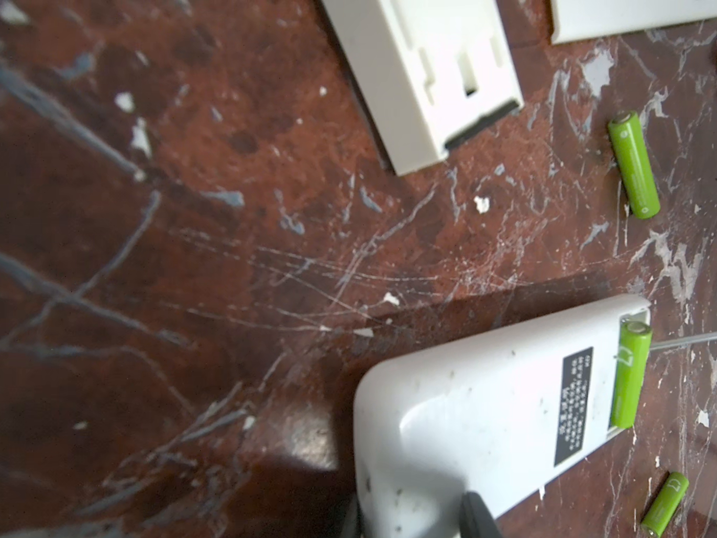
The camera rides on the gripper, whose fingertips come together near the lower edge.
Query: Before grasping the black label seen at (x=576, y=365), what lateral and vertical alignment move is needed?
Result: right: 5.5 cm / up: 2.3 cm
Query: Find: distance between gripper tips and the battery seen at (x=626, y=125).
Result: 15.3 cm
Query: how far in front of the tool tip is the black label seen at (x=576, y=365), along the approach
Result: 3.1 cm
